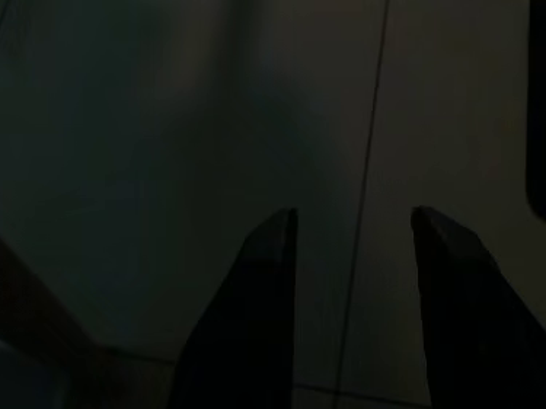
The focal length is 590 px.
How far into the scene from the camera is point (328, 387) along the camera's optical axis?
69.3 cm

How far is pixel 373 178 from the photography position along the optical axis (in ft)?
2.461

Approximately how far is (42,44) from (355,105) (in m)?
0.469

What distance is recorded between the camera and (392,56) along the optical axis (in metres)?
0.783

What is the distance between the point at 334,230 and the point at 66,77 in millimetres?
445

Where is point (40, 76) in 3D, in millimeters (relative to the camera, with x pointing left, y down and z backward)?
(335, -185, -855)

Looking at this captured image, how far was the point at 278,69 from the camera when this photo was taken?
0.802 meters

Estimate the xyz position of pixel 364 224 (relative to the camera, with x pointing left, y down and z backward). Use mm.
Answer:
(-117, 26, -736)

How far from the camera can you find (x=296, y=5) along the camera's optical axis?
0.818m

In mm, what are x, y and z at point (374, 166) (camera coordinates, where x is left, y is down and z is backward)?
(-133, -49, -753)

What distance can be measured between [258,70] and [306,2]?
124 millimetres

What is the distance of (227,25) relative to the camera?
0.827m

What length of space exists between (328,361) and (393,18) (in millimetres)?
467

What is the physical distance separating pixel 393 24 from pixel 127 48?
38.2 centimetres

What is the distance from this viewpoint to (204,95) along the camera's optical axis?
81.1cm

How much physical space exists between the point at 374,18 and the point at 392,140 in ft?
0.597

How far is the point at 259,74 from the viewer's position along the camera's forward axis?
2.639ft

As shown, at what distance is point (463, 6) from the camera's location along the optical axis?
2.566 feet
